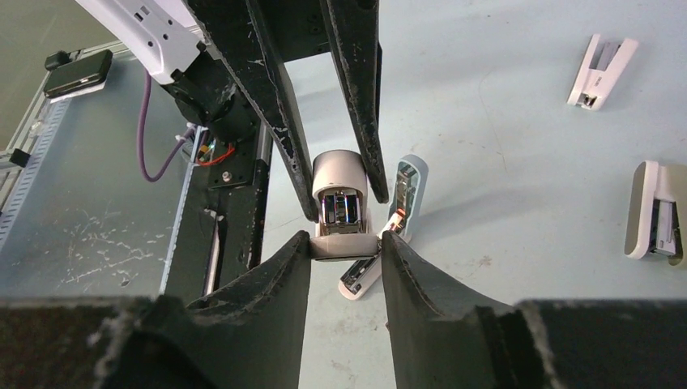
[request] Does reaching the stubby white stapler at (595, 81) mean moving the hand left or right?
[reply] Right.
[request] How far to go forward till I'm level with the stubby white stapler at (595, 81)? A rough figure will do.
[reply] About 28cm.
